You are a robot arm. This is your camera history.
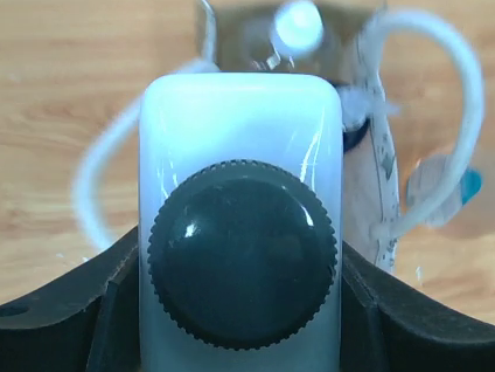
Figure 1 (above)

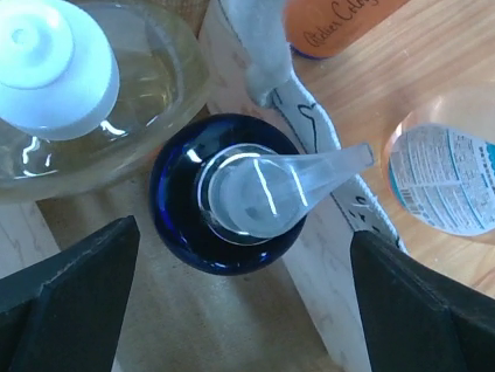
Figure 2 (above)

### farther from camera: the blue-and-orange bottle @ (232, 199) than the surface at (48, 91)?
Yes.

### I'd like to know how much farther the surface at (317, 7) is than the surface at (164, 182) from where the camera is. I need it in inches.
About 3.4 inches.

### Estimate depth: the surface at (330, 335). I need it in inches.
About 10.7 inches.

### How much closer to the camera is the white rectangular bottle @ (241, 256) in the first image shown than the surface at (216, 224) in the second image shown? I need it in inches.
1.5 inches.

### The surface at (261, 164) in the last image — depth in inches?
About 4.5 inches.

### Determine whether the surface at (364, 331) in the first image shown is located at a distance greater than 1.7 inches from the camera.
No.

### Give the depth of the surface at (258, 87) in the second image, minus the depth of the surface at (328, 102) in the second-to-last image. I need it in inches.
1.5 inches.

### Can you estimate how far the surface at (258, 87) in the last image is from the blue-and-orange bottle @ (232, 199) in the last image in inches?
About 1.9 inches.

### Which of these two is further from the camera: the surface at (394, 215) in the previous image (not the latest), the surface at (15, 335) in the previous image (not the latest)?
The surface at (394, 215) in the previous image (not the latest).

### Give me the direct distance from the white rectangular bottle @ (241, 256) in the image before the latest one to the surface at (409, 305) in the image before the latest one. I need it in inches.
About 1.3 inches.

